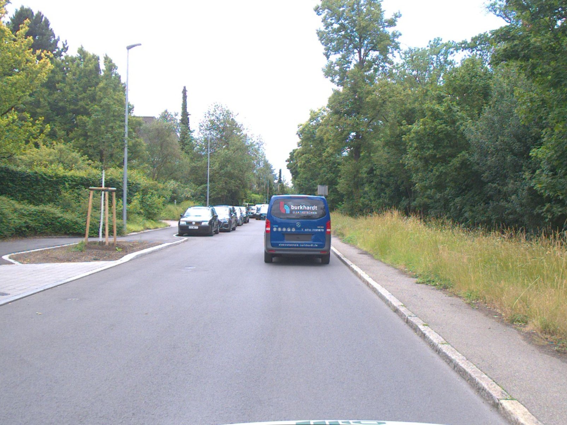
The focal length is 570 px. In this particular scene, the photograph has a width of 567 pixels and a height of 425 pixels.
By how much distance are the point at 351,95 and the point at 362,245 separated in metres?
24.5

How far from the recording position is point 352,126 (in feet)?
153

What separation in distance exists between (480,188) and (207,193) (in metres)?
45.0

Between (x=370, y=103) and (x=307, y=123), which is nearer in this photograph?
(x=370, y=103)

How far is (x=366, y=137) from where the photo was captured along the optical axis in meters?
44.6

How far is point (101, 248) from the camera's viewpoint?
1737cm

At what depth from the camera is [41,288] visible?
1037 cm

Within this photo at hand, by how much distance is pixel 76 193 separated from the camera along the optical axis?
25.9 meters

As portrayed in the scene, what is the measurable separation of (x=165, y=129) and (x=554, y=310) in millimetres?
46839

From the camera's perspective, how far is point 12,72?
61.8 feet

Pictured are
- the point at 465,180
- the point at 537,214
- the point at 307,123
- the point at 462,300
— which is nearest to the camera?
the point at 462,300

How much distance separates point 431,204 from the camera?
4707cm

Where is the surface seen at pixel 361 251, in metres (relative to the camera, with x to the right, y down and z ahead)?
(2.81, 1.33, 20.39)

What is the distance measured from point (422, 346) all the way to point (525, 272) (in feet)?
11.1

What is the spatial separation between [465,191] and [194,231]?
58.0 ft

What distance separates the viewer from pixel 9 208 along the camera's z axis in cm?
2102

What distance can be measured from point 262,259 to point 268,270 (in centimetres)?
313

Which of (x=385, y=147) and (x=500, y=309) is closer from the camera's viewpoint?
(x=500, y=309)

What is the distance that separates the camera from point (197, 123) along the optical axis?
71607 millimetres

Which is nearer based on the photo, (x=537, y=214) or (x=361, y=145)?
(x=537, y=214)

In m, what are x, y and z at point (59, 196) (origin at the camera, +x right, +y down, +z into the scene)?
(-9.68, -0.68, 25.22)

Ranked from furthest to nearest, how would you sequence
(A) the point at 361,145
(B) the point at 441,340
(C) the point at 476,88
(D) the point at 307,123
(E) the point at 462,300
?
(D) the point at 307,123 > (A) the point at 361,145 > (C) the point at 476,88 > (E) the point at 462,300 > (B) the point at 441,340

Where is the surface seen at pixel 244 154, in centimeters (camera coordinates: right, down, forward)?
(-472, -672, 7015)
